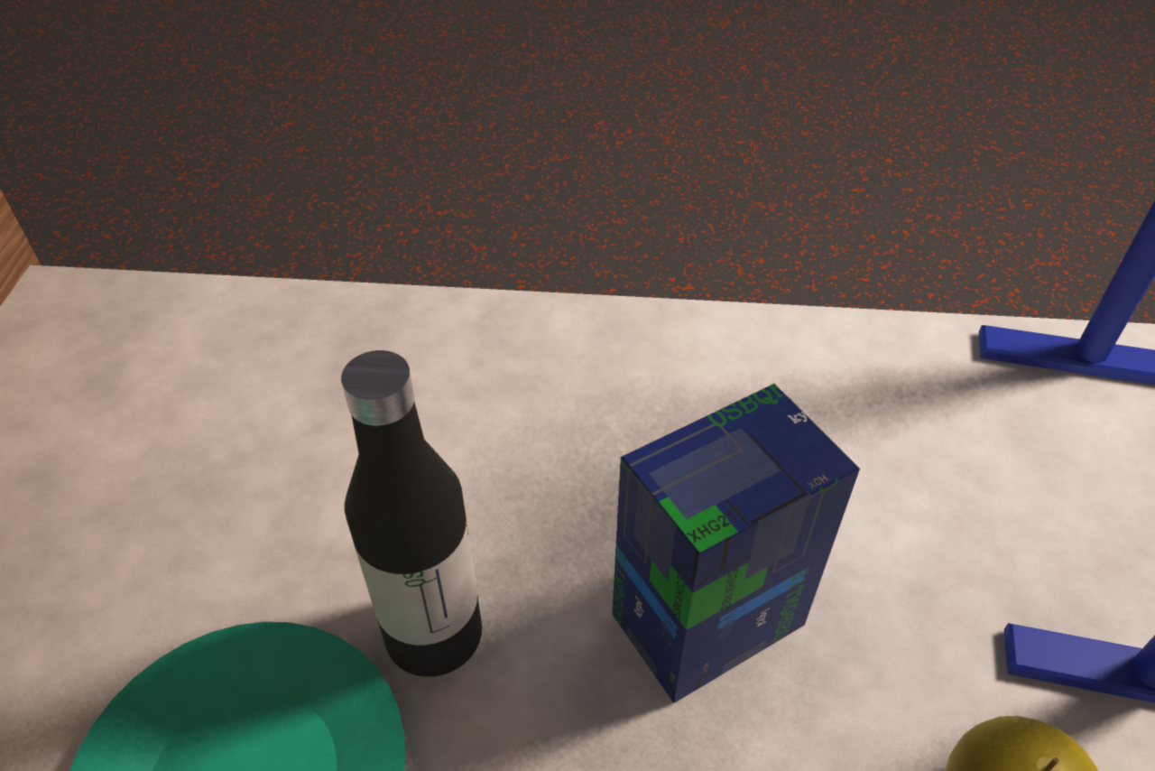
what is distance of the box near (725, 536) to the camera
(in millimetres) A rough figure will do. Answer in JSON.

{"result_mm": 449}

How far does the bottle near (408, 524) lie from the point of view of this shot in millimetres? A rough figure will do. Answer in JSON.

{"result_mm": 464}

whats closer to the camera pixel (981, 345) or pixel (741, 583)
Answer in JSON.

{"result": "pixel (741, 583)"}

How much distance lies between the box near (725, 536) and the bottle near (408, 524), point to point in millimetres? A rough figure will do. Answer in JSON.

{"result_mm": 152}

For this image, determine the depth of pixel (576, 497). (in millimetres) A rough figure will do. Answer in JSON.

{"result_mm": 660}

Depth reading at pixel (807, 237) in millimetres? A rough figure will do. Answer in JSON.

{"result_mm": 1821}

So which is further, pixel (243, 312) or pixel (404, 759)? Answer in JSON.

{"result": "pixel (243, 312)"}

